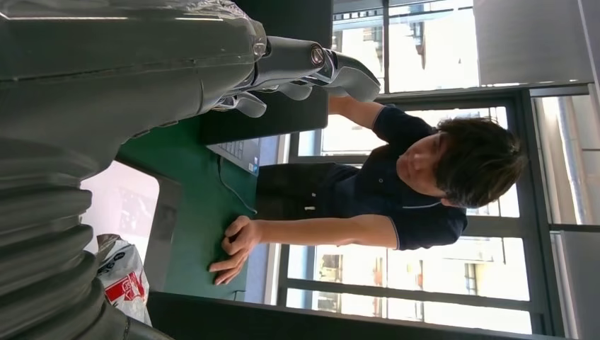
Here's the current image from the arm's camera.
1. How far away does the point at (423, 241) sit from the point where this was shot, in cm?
73.6 cm.
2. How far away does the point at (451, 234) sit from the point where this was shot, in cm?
73.3 cm.
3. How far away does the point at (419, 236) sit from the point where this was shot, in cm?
73.5 cm.
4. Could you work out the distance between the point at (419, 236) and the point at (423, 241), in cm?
1.4 cm.
